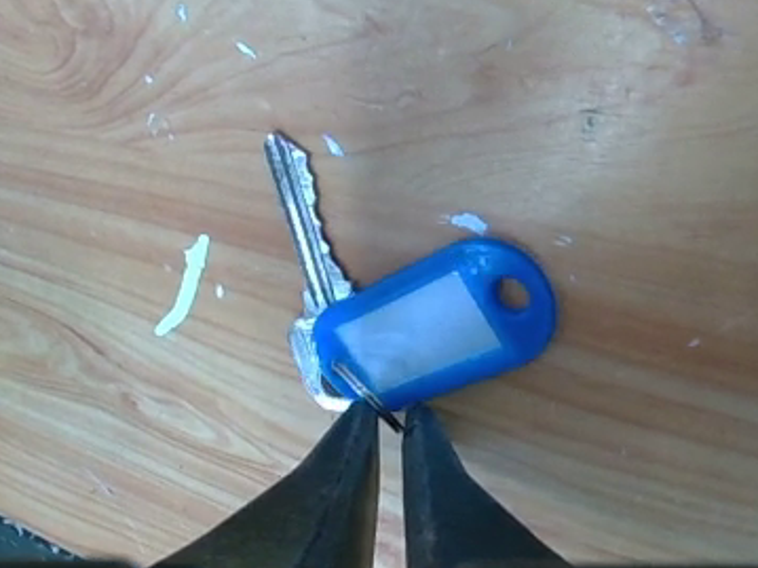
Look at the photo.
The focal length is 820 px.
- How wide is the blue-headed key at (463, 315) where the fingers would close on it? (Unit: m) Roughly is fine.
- Best guess: 0.02 metres.
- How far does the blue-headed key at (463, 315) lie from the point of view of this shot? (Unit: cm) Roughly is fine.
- It's roughly 13 centimetres from the lens.
